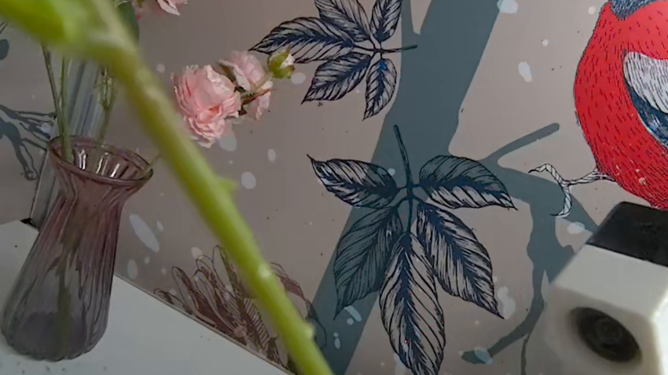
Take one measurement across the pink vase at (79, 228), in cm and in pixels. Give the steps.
Physical span ≈ 22.8 cm
Opposite edges: (41, 358), (105, 144)
Span in pixels = √((105 − 41)² + (358 − 144)²) = 223 px
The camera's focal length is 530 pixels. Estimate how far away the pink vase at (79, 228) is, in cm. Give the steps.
Distance from the camera = focal length × physical span ÷ span in pixels = 530 × 22.8 ÷ 223 = 54.2 cm
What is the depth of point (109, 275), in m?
0.598
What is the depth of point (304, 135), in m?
0.728
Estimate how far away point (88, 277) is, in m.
0.578
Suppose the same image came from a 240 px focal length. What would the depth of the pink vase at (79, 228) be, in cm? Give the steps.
Distance from the camera = focal length × physical span ÷ span in pixels = 240 × 22.8 ÷ 223 = 24.5 cm
